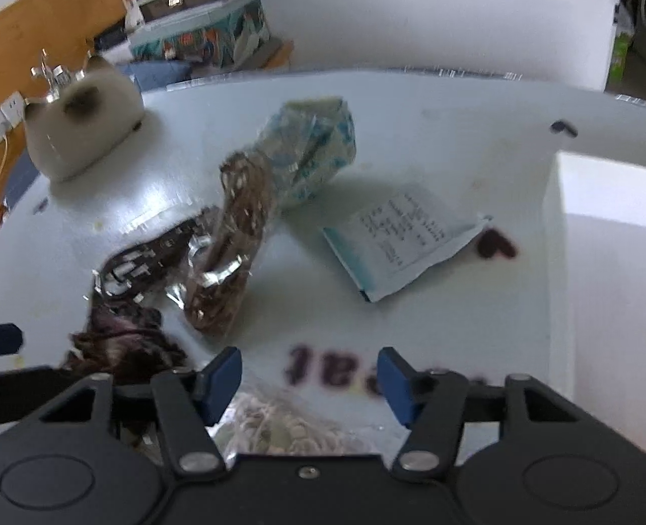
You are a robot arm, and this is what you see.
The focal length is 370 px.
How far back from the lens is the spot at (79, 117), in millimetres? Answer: 359
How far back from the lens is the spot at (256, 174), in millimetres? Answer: 222
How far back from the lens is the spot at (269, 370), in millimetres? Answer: 206
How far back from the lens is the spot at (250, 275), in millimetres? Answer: 249
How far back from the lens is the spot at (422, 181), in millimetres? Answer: 272
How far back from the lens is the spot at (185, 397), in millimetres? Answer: 79
